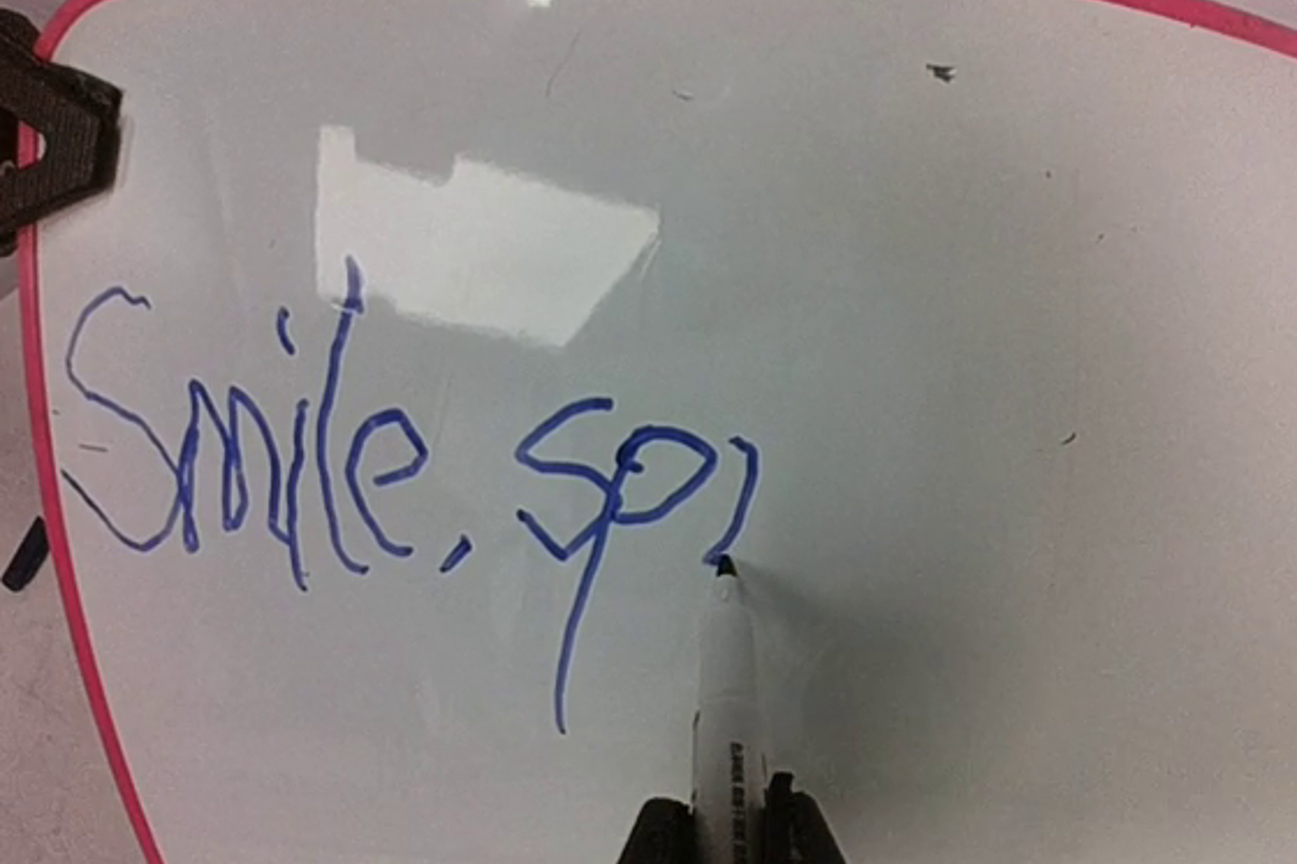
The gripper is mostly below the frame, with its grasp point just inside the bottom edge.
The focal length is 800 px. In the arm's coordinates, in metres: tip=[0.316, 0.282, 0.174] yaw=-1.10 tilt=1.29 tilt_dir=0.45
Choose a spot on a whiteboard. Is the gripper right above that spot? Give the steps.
Whiteboard: pixel (526, 276)
Going straight down, the gripper lands at: (741, 830)
Gap right in the image ≈ -0.036 m
Gap up in the image ≈ 0.078 m
Image right, in the arm's axes = (cos(yaw), sin(yaw)) = (cos(-1.10), sin(-1.10)) = (0.454, -0.891)
Image up, in the arm's axes = (-sin(yaw), cos(yaw)) = (0.891, 0.454)
Move = gap right × image right + gap up × image up = -0.036 × (0.454, -0.891) + 0.078 × (0.891, 0.454) = (0.053, 0.067) m
Goal = tip + move = (0.316, 0.282) + (0.053, 0.067) = (0.369, 0.349) m
Length of the move = √(0.053² + 0.067²) = 0.085 m
Lined up (within 0.02 m)? 0.085 ≥ 0.02, so no
